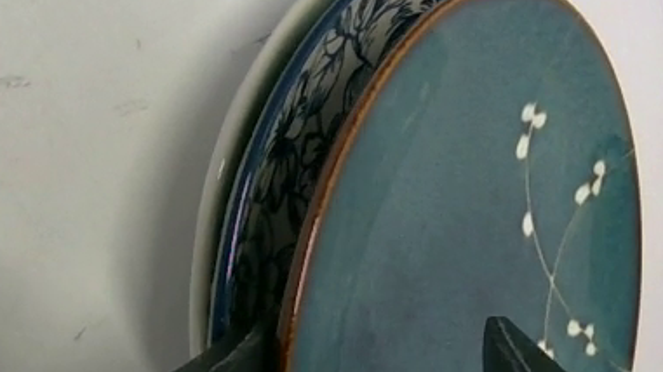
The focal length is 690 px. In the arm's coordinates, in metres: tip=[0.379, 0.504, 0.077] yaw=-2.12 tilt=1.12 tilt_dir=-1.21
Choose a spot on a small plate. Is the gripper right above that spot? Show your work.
Small plate: pixel (369, 18)
Going straight down, the gripper lands at: (337, 323)
Offset right in the picture ≈ 0.015 m
Offset up in the picture ≈ 0.073 m
Picture right, in the arm's axes = (cos(yaw), sin(yaw)) = (cos(-2.12), sin(-2.12)) = (-0.522, -0.853)
Picture up, in the arm's axes = (-sin(yaw), cos(yaw)) = (0.853, -0.522)
Move = offset right × picture right + offset up × picture up = 0.015 × (-0.522, -0.853) + 0.073 × (0.853, -0.522) = (0.054, -0.051) m
New position = tip + move = (0.379, 0.504) + (0.054, -0.051) = (0.433, 0.453) m
Length of the move = √(0.054² + (-0.051)²) = 0.074 m
Lined up (within 0.02 m)? 0.074 ≥ 0.02, so no
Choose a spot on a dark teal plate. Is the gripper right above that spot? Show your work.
Dark teal plate: pixel (479, 192)
Going straight down, the gripper lands at: (337, 323)
Offset right in the picture ≈ 0.071 m
Offset up in the picture ≈ 0.031 m
Picture right, in the arm's axes = (cos(yaw), sin(yaw)) = (cos(-2.12), sin(-2.12)) = (-0.522, -0.853)
Picture up, in the arm's axes = (-sin(yaw), cos(yaw)) = (0.853, -0.522)
Move = offset right × picture right + offset up × picture up = 0.071 × (-0.522, -0.853) + 0.031 × (0.853, -0.522) = (-0.011, -0.077) m
New position = tip + move = (0.379, 0.504) + (-0.011, -0.077) = (0.368, 0.427) m
Length of the move = √((-0.011)² + (-0.077)²) = 0.078 m
Lined up (within 0.02 m)? 0.078 ≥ 0.02, so no
